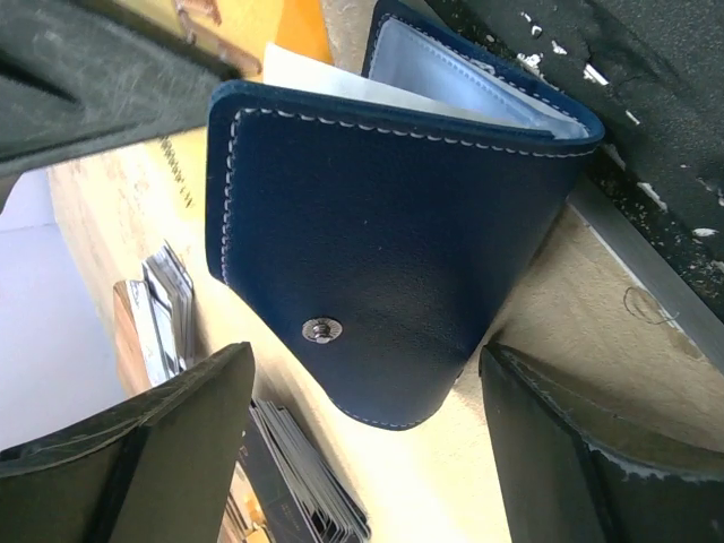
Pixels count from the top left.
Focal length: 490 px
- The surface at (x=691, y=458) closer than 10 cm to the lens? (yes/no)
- yes
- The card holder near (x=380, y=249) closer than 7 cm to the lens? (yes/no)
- no
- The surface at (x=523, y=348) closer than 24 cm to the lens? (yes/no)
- yes
